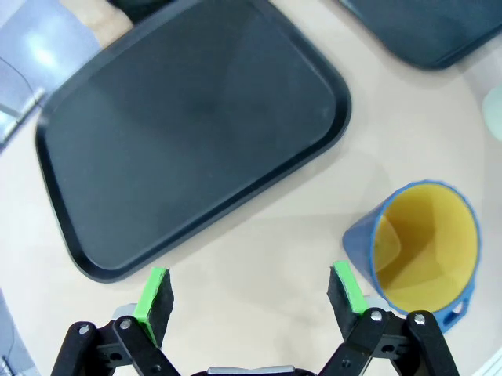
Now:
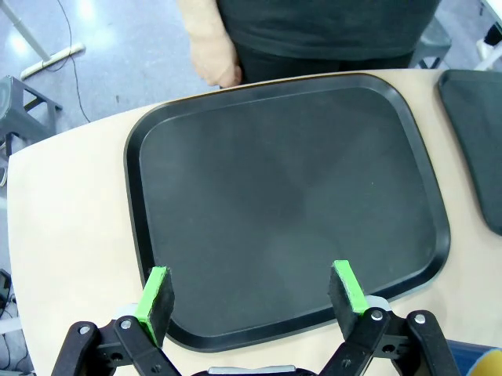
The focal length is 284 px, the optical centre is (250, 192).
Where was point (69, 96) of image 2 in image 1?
hidden
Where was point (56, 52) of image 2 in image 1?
[23, 106]
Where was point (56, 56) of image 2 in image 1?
[24, 109]
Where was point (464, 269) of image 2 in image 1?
[394, 119]
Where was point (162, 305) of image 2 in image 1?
on the gripper
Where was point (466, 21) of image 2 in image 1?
out of view
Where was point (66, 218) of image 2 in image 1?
[14, 212]
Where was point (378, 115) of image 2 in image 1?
[226, 11]
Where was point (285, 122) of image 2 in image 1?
[138, 59]
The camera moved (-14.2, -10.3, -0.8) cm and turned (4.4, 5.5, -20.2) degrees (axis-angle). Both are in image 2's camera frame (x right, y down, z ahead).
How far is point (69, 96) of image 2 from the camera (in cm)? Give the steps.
Same point in image 1: hidden, so can't triangulate
Depth by eye ≈ 125.7 cm
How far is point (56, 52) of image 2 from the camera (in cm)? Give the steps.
Same point in image 1: (23, 106)
Lens distortion: too large to triangulate
Depth by eye ≈ 132.1 cm
